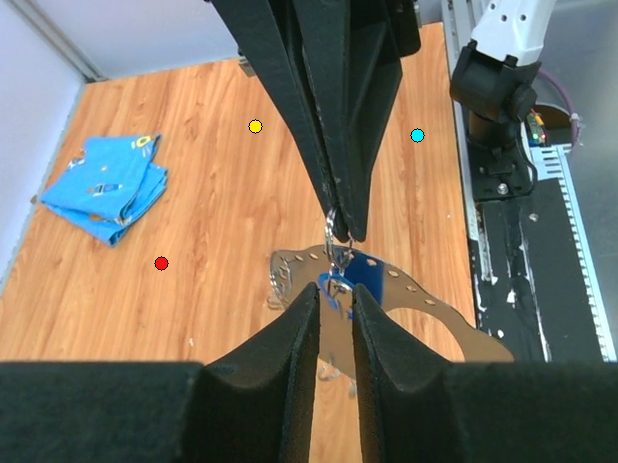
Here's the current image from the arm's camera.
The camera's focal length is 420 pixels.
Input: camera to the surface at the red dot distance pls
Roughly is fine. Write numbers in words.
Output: Six hundred seventeen millimetres
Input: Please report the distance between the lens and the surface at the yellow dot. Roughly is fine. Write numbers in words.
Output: Six hundred eighty-eight millimetres
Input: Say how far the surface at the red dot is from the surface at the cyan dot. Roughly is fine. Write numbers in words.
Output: Four hundred thirteen millimetres
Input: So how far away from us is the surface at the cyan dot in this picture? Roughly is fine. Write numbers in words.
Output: Five hundred ninety millimetres
